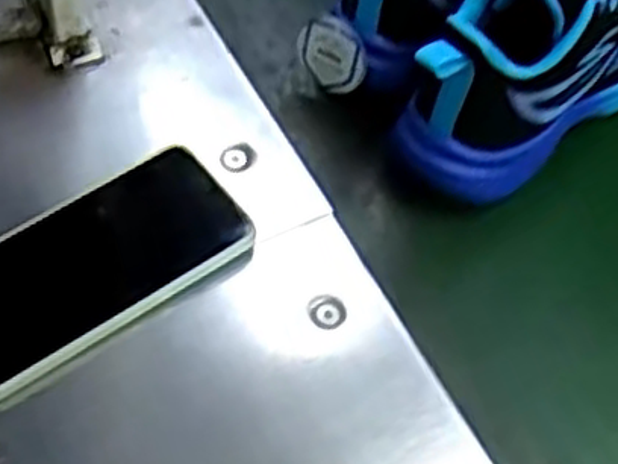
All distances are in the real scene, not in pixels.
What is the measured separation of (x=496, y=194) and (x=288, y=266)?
126 mm

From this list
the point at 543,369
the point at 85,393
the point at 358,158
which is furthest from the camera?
the point at 358,158

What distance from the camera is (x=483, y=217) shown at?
1.888 ft

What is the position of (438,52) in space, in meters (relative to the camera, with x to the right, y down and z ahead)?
(0.063, -0.088, 0.489)

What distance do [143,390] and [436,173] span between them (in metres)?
0.20

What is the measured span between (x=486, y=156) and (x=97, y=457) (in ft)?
0.84

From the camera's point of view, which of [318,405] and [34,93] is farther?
[34,93]

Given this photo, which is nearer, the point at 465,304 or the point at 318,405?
the point at 318,405

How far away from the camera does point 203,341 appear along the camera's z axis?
19.37 inches

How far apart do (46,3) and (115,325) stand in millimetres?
213

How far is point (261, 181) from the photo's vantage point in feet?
1.81

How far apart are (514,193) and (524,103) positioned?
71 millimetres

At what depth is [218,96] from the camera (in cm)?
58.0

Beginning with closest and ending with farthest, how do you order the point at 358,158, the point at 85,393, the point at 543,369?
the point at 85,393 < the point at 543,369 < the point at 358,158

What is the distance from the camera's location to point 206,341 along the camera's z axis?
1.615 ft

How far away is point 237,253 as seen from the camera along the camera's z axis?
1.676 ft

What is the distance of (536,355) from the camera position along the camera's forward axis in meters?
0.54

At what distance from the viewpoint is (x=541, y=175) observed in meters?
0.60

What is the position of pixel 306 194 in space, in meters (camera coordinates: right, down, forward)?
(-0.001, -0.020, 0.544)

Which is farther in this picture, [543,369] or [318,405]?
[543,369]

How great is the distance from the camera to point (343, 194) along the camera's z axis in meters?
0.58

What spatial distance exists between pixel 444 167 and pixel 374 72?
0.07 metres

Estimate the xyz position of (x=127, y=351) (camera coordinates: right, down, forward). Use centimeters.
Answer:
(-8.9, 5.9, 48.9)
